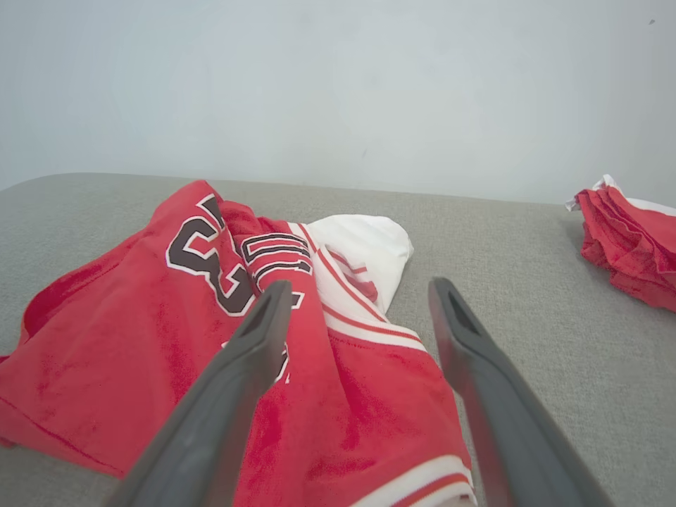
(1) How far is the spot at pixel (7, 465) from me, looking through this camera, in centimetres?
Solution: 20.5 centimetres
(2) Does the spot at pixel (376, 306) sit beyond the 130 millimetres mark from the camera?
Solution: Yes
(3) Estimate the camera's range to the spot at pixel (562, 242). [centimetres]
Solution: 33.9 centimetres
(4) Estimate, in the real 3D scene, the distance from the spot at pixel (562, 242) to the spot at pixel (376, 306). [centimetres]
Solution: 22.9 centimetres
